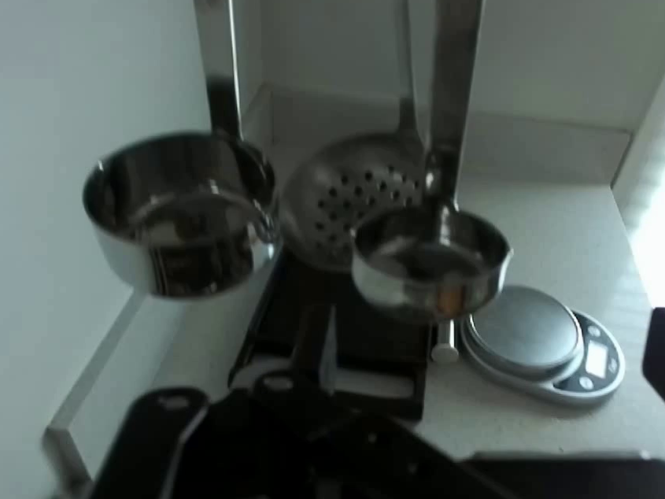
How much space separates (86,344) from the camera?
550 mm

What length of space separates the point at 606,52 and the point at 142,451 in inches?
39.17

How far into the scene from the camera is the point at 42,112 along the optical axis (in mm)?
449

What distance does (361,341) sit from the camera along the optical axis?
2.268 feet

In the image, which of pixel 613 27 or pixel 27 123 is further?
pixel 613 27

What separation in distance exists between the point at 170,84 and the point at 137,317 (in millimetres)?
262

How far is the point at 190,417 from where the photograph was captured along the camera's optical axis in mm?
104

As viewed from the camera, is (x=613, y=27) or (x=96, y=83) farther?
(x=613, y=27)

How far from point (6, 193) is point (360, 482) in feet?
1.360

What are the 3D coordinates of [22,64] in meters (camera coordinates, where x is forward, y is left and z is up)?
(0.421, 0.213, 0.127)

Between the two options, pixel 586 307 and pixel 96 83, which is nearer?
pixel 96 83

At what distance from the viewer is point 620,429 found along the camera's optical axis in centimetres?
63.5

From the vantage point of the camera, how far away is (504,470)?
3.52 inches

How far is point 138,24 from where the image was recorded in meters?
0.576

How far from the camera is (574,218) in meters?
0.941

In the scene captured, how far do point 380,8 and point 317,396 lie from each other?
0.913 m

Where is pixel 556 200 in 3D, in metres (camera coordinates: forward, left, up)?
(0.978, -0.388, 0.086)

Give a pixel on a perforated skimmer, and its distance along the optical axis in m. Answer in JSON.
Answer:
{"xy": [347, 202], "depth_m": 0.270}
